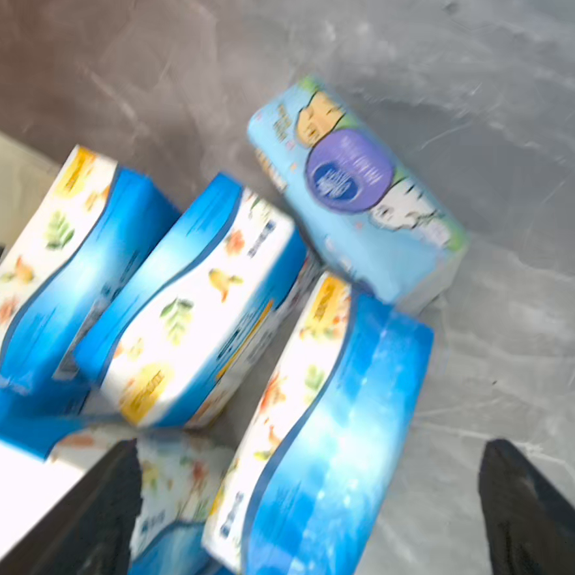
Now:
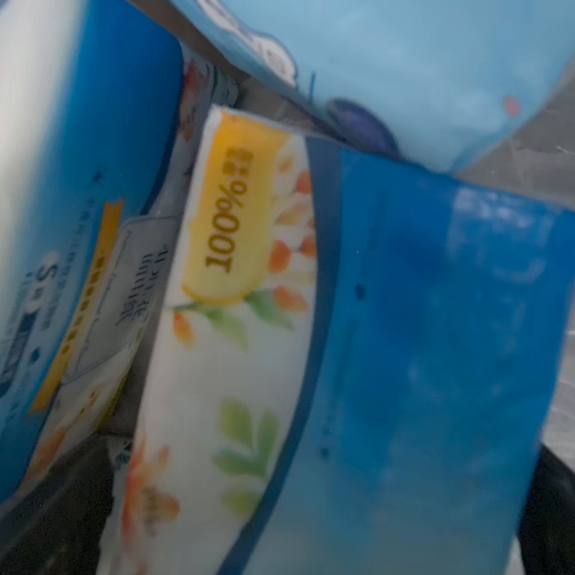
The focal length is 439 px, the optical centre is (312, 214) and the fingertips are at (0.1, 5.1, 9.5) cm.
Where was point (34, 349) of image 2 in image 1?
[232, 345]
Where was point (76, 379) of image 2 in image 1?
[233, 368]
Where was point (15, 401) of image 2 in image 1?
[218, 365]
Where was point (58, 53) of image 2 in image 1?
[282, 247]
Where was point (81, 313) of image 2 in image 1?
[247, 338]
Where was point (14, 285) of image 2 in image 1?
[242, 316]
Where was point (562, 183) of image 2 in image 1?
[469, 350]
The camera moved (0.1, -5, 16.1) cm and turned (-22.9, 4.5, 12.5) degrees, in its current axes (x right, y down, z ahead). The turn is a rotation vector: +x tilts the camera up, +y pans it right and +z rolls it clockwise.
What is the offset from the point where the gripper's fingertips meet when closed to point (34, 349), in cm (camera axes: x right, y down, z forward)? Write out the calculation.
Match in image 1: (232, 345)
Lens distortion: small
Without the rotation = (232, 345) rotated by (22.9, -4.5, -12.5) degrees = (211, 185)
Parallax in x = 211 - 34 = 177 px
Pixels from centre = 211 - 312 = -101 px
Depth = (focal length * move right - pixels from centre * move ahead) / parallax = (439 * 0.1 - (-101) * 16.1) / 177 = (43.9 - (-1626.1)) / 177 = 1670 / 177 = 9.4 cm
Right of the camera ~ -6.0 cm
Down from the camera ~ 2.7 cm
From the fingertips = (right, down, depth) - fingertips = (-6.0, 2.7, 9.4) - (0.1, 5.1, 9.5) = (-6.1, -2.4, -0.1) cm
Would closing now pinch that exact spot? no
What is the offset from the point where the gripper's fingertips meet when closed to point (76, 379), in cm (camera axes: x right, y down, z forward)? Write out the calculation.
Match in image 1: (233, 368)
Lens distortion: small, but non-square pixels can throw off triangulation
Estimated depth ~ 12.5 cm
Right of the camera ~ -6.7 cm
Down from the camera ~ 4.4 cm
From the fingertips = (right, down, depth) - fingertips = (-6.7, 4.4, 12.5) - (0.1, 5.1, 9.5) = (-6.8, -0.7, 3.0) cm
Would closing now pinch that exact spot? no
